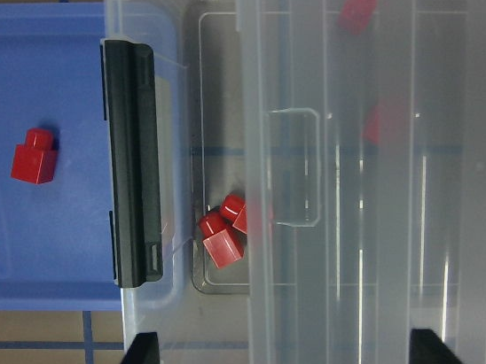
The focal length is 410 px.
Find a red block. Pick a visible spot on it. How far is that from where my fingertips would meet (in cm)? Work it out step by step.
Where the fingertips would meet: at (281, 339), depth ≈ 16.0 cm
Red block: at (35, 156), depth ≈ 44.6 cm
Forward = object depth − fingertip depth = 44.6 − 16.0 = 28.6 cm
Right of the fingertips ≈ -24.5 cm
Down from the fingertips ≈ -9.6 cm
Straight-line distance = √(forward² + right² + down²) = √(28.6² + (-24.5)² + (-9.6)²) = 38.9 cm
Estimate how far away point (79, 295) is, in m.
0.47
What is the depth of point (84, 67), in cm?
45.0
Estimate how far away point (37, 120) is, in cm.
45.9
